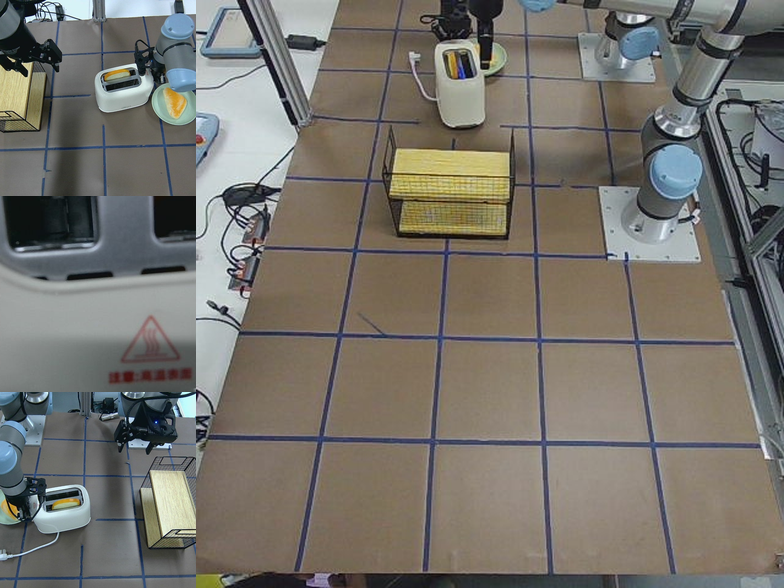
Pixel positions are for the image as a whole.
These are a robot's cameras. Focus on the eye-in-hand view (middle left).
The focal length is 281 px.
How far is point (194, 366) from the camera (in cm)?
8.5
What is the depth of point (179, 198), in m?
0.100
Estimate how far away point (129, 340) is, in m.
0.082
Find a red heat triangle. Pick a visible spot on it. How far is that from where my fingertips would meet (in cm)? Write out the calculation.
Where the fingertips would meet: pixel (129, 379), depth ≈ 16.0 cm
Red heat triangle: pixel (150, 339), depth ≈ 8.2 cm
Forward = object depth - fingertip depth = 8.2 - 16.0 = -7.8 cm
Right of the fingertips ≈ 0.0 cm
Down from the fingertips ≈ -4.0 cm
Distance = √(forward² + right² + down²) = √((-7.8)² + 0.0² + (-4.0)²) = 8.8 cm
